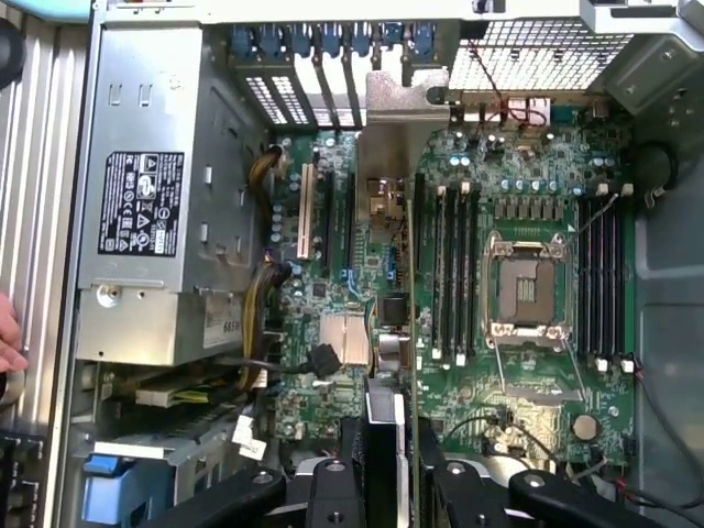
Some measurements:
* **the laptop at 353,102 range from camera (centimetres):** Can't see any laptop.
